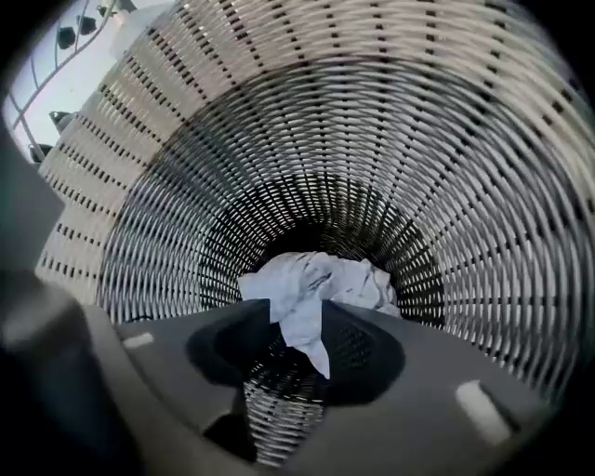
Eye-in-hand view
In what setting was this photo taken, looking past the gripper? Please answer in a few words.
Inside a woven basket
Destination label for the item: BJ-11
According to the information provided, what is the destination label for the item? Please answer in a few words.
Label BJ-11
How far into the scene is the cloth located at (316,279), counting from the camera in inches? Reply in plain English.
In camera coordinates, the cloth located at (316,279) has a depth of 8 inches.
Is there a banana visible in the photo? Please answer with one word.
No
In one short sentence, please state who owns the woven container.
The photo does not show who owns the woven container.
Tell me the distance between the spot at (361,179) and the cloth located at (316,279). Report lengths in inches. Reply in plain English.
The straight-line distance between the spot at (361,179) and the cloth located at (316,279) is 6 inches.
